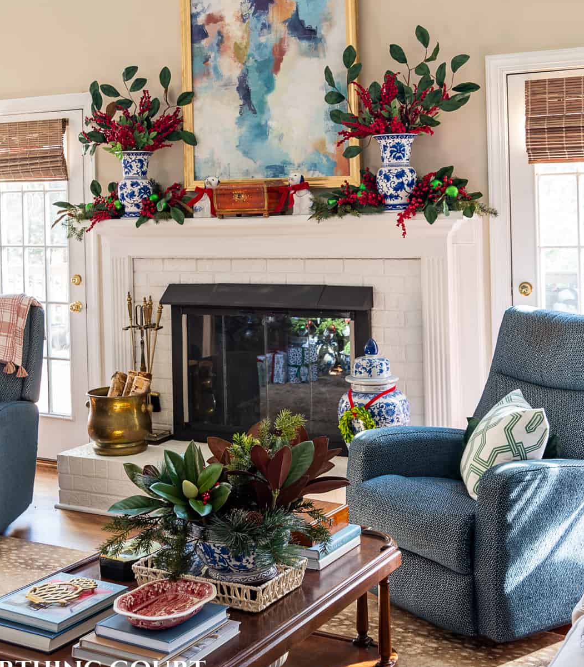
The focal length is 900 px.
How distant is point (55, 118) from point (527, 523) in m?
3.62

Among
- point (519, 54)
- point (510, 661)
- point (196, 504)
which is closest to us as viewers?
point (196, 504)

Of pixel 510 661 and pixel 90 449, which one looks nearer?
pixel 510 661

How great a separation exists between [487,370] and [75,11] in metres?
3.00

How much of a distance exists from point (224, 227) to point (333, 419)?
111 cm

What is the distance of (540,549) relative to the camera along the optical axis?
9.33ft

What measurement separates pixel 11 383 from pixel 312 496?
1511 millimetres

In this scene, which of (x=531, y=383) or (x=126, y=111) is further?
(x=126, y=111)

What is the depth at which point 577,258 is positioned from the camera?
410cm

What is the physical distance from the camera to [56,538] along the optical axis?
13.4 feet

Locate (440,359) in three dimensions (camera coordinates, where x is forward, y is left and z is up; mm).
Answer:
(4209, -692, -120)

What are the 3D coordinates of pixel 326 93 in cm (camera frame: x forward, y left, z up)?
(434, -17, 116)

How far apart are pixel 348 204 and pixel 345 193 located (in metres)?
0.07

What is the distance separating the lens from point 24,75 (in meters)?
5.20

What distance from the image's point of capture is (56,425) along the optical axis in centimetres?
536

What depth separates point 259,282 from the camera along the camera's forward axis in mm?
4603

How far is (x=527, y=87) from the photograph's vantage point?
4.01 meters

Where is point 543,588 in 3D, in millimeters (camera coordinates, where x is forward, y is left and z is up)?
(2869, -793, -802)

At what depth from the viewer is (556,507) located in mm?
2865

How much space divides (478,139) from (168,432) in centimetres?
220

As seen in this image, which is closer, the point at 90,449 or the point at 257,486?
the point at 257,486

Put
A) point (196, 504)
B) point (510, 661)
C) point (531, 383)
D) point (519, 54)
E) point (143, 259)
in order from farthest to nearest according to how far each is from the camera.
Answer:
point (143, 259), point (519, 54), point (531, 383), point (510, 661), point (196, 504)

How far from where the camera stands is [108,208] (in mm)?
4764
